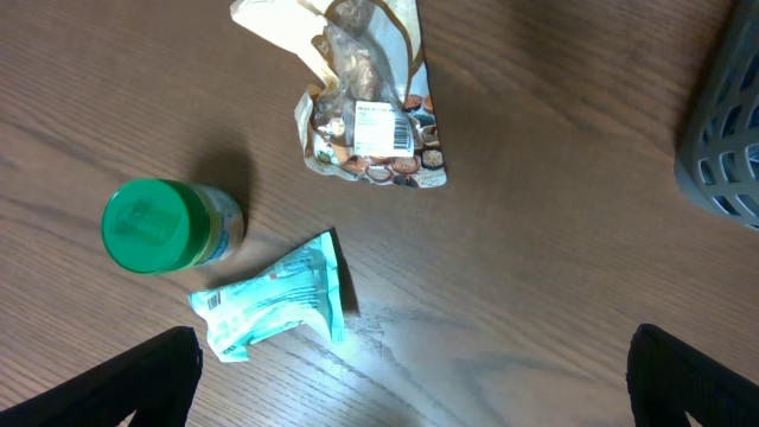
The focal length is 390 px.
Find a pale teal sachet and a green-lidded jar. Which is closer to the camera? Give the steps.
Pale teal sachet: at (288, 297), depth ≈ 28.5 cm
Green-lidded jar: at (172, 227), depth ≈ 25.5 cm
Compare the depths: 25.5 < 28.5
Closer to the camera: green-lidded jar
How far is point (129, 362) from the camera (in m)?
0.069
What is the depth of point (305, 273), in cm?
29.5
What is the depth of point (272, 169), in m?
0.334
